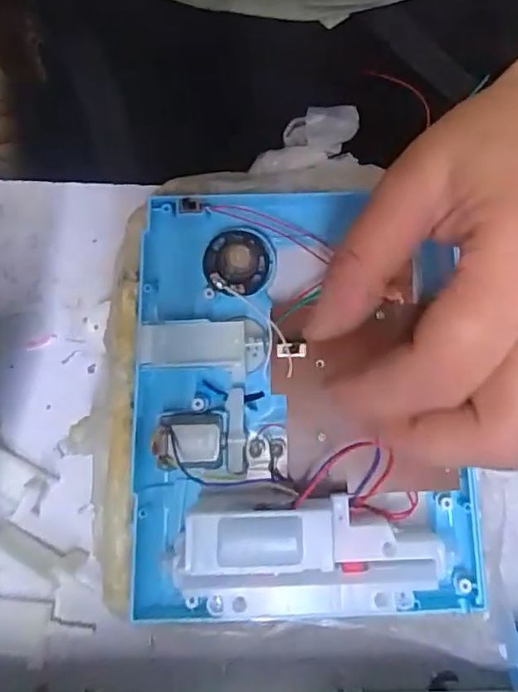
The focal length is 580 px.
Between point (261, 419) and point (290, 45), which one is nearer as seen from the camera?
point (261, 419)

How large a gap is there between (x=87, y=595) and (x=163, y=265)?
143mm

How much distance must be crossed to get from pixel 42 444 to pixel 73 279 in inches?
3.01

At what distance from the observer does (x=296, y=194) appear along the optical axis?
251 mm

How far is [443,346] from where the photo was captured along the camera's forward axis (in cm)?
14.7

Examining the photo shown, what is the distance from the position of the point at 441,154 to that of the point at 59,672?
25.6 centimetres

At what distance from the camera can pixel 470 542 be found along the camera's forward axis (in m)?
0.237

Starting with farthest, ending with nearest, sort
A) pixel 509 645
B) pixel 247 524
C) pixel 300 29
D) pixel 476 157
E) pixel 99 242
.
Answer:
pixel 300 29, pixel 99 242, pixel 509 645, pixel 247 524, pixel 476 157

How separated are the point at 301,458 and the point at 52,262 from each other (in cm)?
15.5

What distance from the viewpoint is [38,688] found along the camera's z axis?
0.923ft

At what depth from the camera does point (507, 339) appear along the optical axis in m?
0.148

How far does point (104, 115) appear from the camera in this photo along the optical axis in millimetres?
364

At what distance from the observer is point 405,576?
0.227 meters

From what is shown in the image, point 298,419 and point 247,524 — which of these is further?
point 298,419

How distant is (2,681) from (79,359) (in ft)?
0.423

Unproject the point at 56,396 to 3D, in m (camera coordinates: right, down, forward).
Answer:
(-0.092, 0.016, 0.290)

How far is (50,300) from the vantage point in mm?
294

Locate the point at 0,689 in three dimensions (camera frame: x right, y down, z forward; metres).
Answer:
(-0.102, 0.129, 0.281)

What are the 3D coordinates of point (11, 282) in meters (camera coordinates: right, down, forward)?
(-0.119, -0.038, 0.295)

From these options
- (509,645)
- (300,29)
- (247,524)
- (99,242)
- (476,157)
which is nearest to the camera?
(476,157)

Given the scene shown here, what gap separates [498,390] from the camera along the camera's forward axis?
153 mm

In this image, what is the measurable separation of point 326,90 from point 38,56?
1.409 feet

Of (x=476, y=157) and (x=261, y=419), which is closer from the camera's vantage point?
(x=476, y=157)
